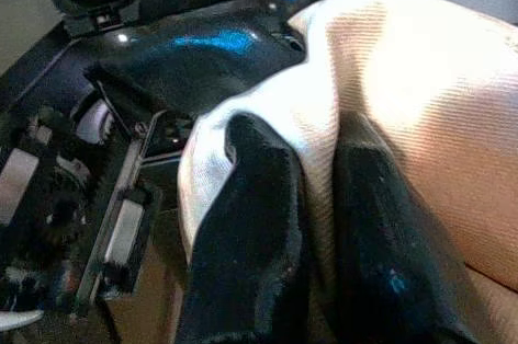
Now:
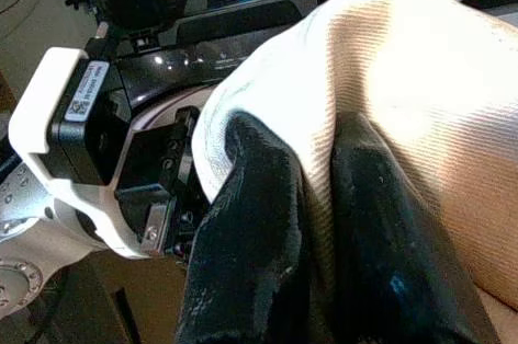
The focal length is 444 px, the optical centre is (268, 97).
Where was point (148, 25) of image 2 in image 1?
[108, 1]
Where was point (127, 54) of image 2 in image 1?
[88, 32]
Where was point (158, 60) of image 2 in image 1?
[122, 38]
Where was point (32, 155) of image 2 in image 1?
moved
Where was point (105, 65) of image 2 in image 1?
moved
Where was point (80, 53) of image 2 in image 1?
moved
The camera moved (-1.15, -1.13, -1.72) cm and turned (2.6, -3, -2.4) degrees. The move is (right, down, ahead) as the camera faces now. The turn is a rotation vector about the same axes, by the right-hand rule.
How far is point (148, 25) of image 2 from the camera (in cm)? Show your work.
In image 1: (108, 1)
Lens distortion: small
Corrected for the turn = (108, 1) rotated by (-2.6, 3, 2.4) degrees = (139, 17)
Parallax in x = 139 − 148 = -9 px, too small to triangulate
Estimated depth ≈ 78.7 cm
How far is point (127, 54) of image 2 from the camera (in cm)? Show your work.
In image 1: (88, 32)
Lens distortion: small
Corrected for the turn = (88, 32) rotated by (-2.6, 3, 2.4) degrees = (118, 47)
Parallax in x = 118 − 127 = -9 px, too small to triangulate
Estimated depth ≈ 81.8 cm
